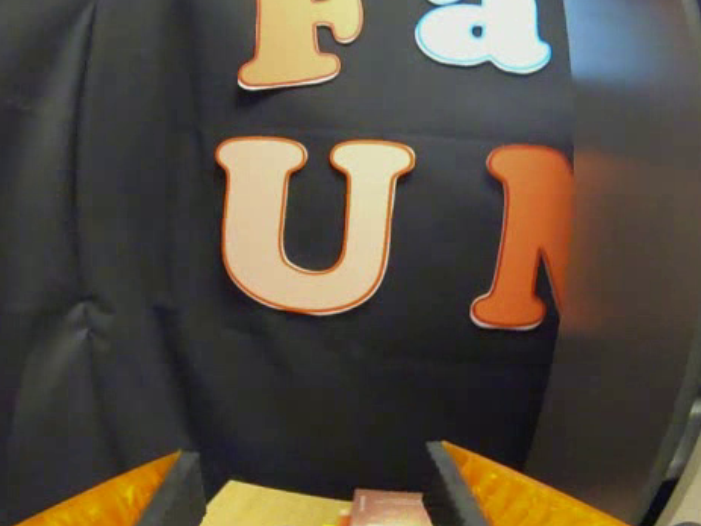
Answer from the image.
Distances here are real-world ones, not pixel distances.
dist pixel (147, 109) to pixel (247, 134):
194 mm.
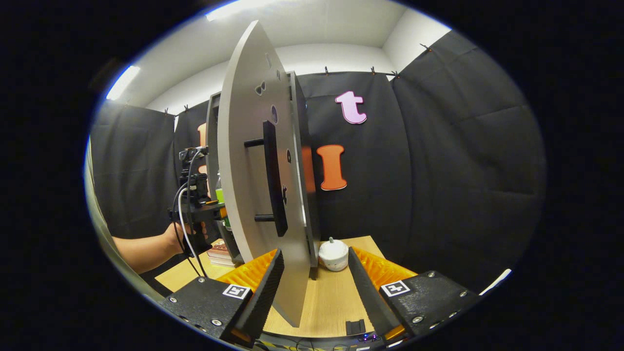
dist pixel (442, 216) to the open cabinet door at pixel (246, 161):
808 mm.
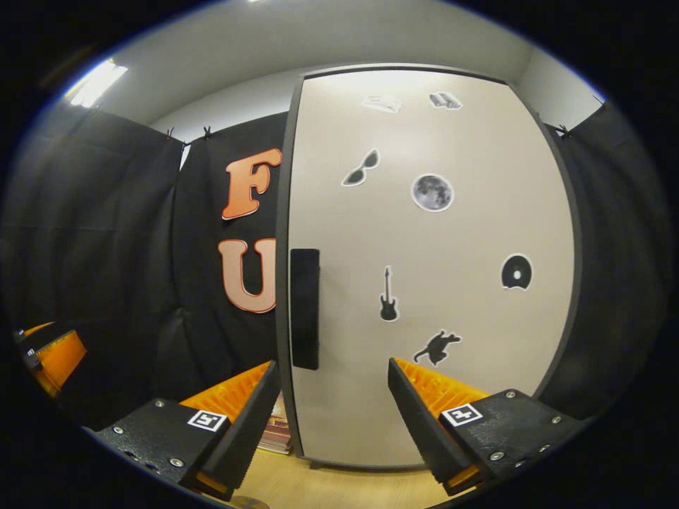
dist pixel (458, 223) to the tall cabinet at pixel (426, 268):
65 mm.
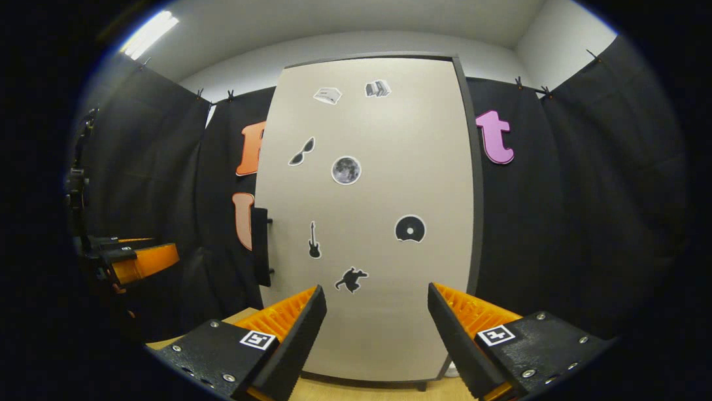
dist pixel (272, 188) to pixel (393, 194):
244 mm.
